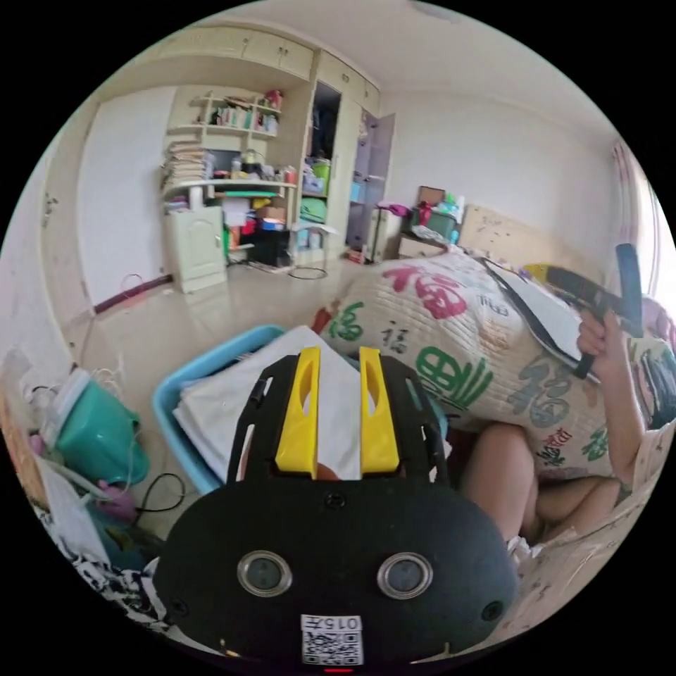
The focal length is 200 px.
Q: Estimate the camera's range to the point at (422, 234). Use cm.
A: 170.7
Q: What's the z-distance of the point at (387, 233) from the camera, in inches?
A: 80.7
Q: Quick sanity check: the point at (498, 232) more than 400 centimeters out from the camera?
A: no
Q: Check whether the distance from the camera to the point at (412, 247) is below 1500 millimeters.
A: no
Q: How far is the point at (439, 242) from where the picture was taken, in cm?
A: 164.9
